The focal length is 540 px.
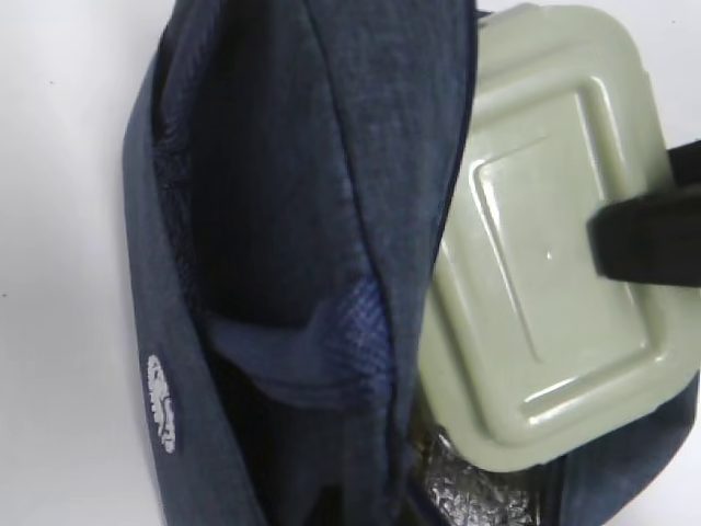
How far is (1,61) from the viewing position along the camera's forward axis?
231 millimetres

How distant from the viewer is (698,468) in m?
0.300
